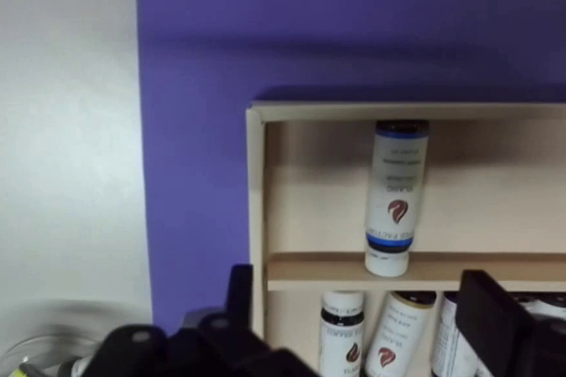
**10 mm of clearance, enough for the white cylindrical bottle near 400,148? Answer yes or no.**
no

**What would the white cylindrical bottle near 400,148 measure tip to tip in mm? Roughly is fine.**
80 mm

